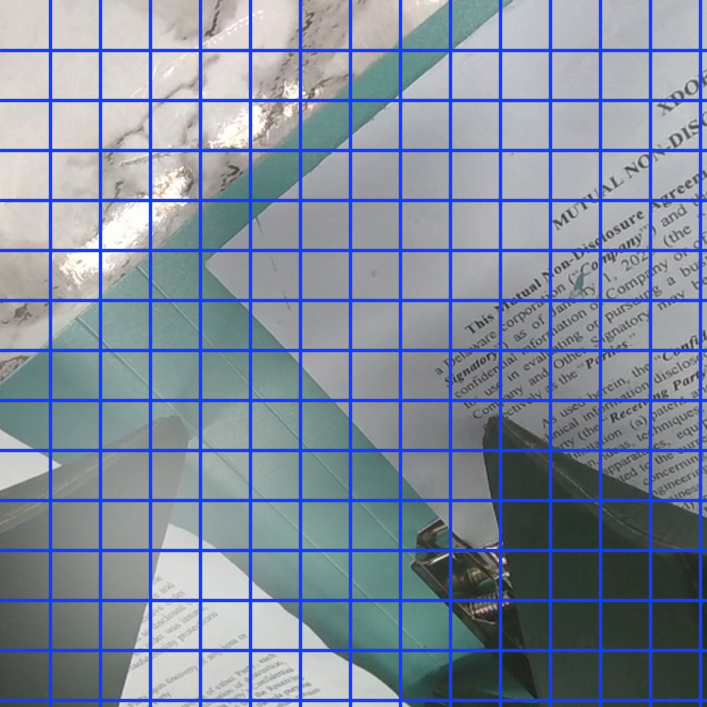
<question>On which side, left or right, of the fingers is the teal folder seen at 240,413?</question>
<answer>Left.</answer>
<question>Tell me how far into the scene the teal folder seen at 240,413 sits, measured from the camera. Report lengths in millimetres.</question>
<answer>150mm.</answer>
